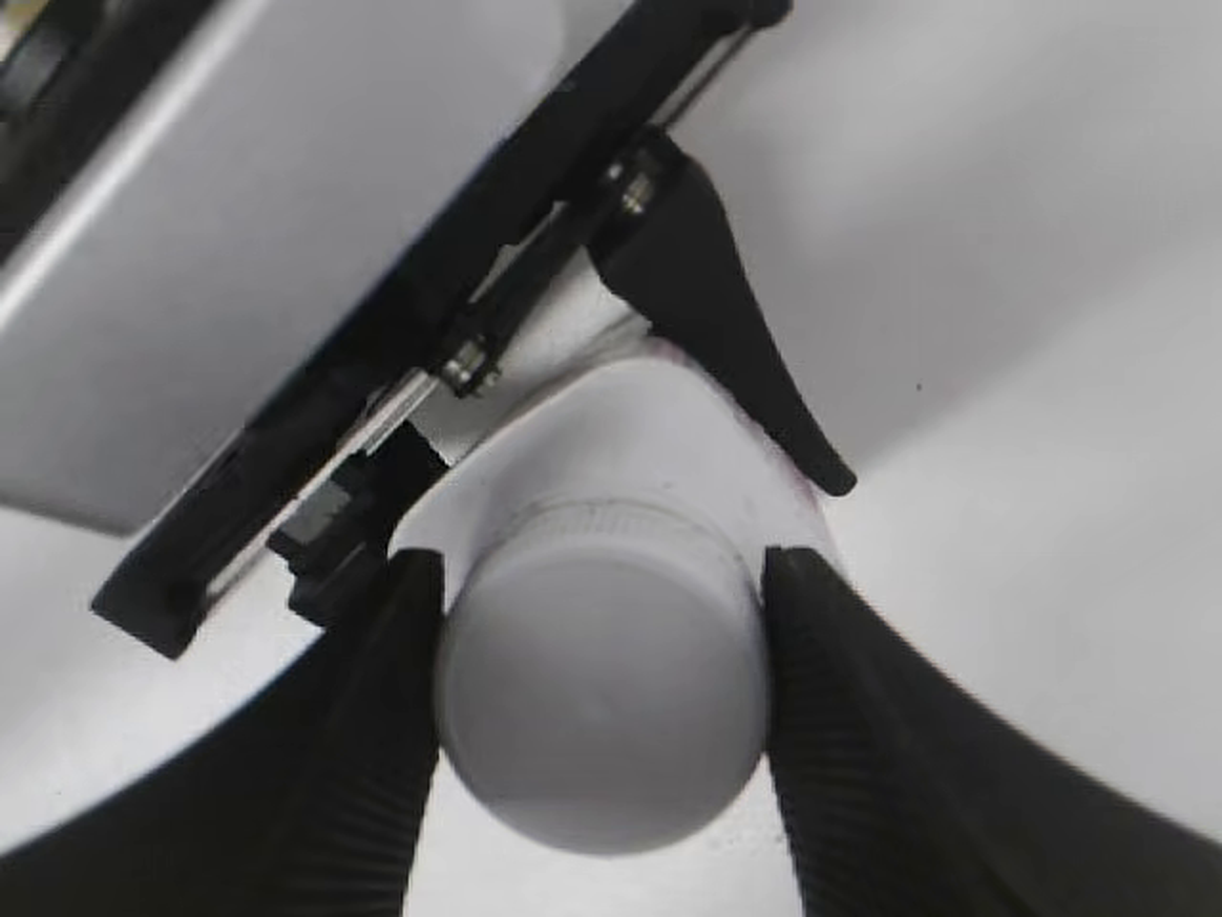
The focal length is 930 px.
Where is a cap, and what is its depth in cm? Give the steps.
Location: (600, 705)
Edge pixels: (601, 499), (601, 853)
Size in pixels = 853 - 499 = 354 px
Physical size ~ 4.1 cm
Depth = focal length * physical size / size in pixels = 930 * 4.1 / 354 = 10.8 cm
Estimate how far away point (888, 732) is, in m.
0.08
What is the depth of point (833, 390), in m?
0.23
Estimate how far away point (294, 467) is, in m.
0.16
